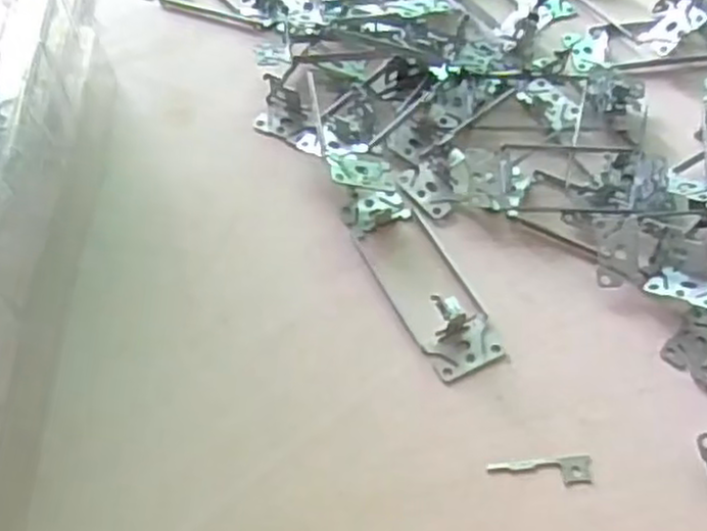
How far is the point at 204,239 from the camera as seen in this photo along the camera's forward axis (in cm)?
37.6

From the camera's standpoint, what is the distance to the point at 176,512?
11.87 inches

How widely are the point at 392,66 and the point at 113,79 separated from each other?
6.29 inches

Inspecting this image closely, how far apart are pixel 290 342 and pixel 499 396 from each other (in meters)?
0.096

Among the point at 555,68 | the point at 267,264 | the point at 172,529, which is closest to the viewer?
the point at 172,529

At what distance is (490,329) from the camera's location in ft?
1.126

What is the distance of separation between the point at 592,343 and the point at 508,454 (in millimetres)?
70

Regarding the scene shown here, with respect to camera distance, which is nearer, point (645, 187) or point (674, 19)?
point (645, 187)

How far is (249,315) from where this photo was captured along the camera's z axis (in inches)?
13.79

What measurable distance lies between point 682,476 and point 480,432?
0.085 meters

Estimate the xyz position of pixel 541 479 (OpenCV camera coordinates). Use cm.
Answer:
(7.8, 8.8, 30.9)

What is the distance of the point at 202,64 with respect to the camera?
17.36 inches

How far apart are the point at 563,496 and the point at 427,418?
0.207 ft

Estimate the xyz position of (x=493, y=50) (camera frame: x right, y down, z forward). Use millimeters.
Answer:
(80, -122, 424)

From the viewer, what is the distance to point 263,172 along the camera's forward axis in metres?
0.398

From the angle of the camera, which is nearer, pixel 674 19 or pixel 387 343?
pixel 387 343

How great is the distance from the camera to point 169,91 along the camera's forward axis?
42.9 centimetres

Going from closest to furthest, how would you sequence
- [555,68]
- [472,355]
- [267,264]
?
[472,355] < [267,264] < [555,68]

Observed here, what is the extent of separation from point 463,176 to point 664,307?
11.4cm

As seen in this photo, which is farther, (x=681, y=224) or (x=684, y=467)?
(x=681, y=224)

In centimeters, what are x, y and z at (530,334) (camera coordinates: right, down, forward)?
(8.1, 3.2, 34.4)

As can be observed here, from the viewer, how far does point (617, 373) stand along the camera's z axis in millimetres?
338

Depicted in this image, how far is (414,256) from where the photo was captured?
36.4cm
